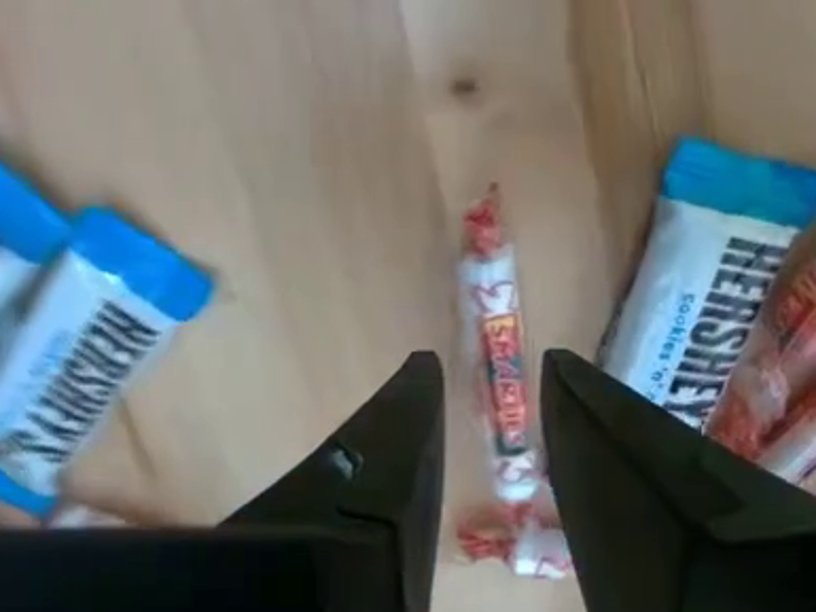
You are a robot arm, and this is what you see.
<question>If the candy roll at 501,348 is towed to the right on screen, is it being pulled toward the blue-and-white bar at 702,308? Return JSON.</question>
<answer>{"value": "yes"}</answer>
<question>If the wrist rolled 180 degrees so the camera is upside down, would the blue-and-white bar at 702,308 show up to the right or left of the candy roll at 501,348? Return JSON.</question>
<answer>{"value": "left"}</answer>
